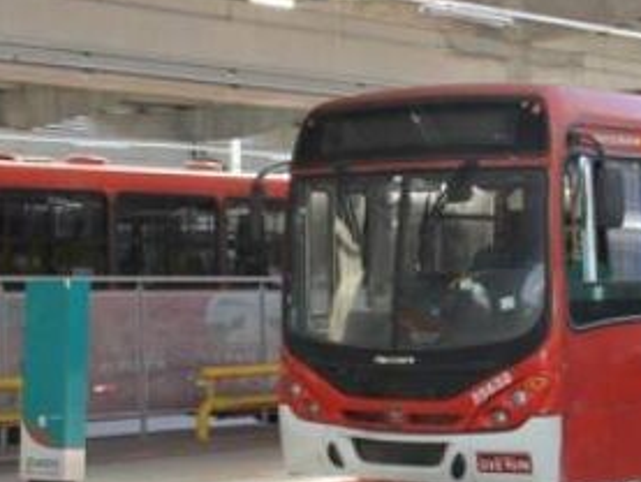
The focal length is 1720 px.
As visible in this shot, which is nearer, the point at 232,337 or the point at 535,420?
the point at 535,420

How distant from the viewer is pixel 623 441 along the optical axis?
38.9ft

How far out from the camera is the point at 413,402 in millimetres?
11690

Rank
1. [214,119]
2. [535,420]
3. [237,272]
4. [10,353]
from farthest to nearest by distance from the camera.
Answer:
[214,119] → [237,272] → [10,353] → [535,420]

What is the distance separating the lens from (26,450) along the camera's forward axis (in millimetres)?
14089

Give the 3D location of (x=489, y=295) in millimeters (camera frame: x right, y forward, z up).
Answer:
(1139, 11595, -367)

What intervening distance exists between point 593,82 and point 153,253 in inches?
341

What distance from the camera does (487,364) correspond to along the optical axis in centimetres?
1146

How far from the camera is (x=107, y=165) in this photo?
20120mm

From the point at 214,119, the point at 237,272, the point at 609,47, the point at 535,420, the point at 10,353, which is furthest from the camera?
the point at 214,119

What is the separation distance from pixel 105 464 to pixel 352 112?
5200 millimetres

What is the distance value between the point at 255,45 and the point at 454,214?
1042 centimetres

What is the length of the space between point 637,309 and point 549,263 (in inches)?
38.2

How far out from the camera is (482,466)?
1145 centimetres

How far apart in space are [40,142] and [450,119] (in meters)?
20.5

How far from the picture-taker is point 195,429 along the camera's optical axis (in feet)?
63.3

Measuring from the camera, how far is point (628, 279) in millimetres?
12023

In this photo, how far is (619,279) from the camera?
11.9 m

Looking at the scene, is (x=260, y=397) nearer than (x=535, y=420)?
No

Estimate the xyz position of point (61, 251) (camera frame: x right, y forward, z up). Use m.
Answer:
(-2.91, 19.43, -0.12)

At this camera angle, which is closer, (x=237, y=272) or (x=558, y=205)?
(x=558, y=205)

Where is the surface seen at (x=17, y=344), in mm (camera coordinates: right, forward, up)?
(-3040, 17368, -1034)

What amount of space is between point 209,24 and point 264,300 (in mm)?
3808
